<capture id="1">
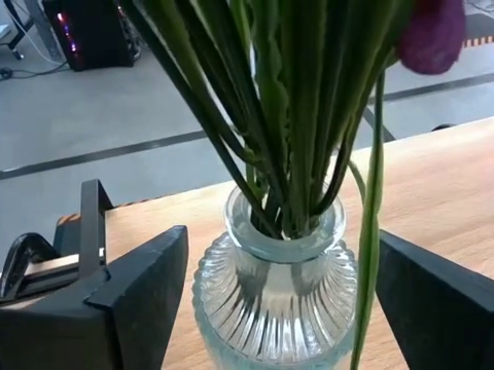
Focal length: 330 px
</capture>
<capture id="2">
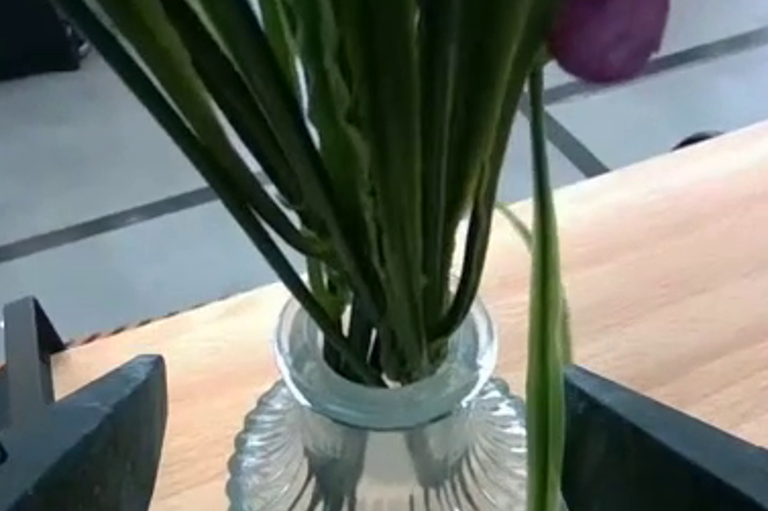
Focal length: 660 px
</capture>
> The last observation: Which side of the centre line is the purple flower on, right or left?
right
